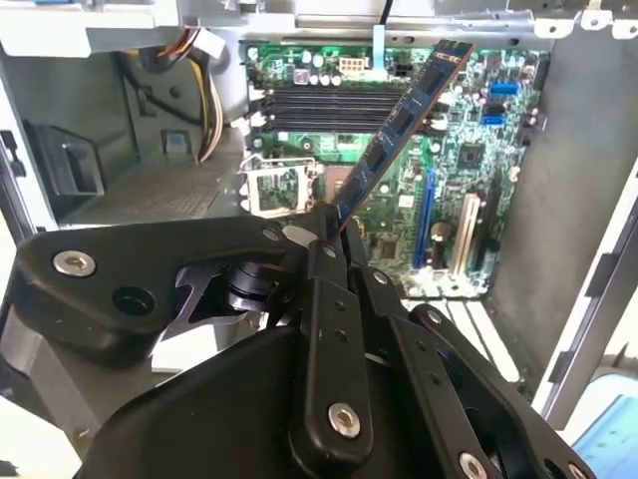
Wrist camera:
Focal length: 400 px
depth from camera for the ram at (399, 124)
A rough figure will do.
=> 14 cm
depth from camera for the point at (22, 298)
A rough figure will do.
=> 6 cm
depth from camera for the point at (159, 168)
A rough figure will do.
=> 33 cm
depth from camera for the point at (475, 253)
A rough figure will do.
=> 40 cm
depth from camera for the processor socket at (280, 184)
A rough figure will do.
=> 37 cm
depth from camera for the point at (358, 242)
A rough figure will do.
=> 14 cm
